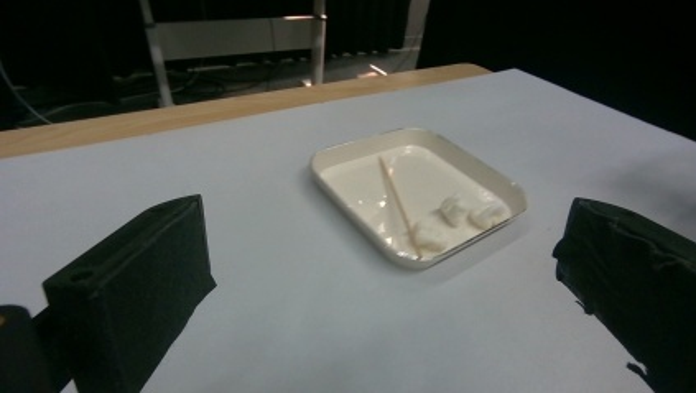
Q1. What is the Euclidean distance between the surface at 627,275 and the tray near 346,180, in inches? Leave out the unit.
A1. 10.4

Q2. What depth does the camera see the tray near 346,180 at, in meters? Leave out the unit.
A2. 0.325

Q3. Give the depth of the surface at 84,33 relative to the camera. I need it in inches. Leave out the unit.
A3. 51.6

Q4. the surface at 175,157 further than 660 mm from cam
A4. No

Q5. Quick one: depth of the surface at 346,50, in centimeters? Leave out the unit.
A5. 230.5

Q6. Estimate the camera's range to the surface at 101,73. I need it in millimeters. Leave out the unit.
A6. 1409

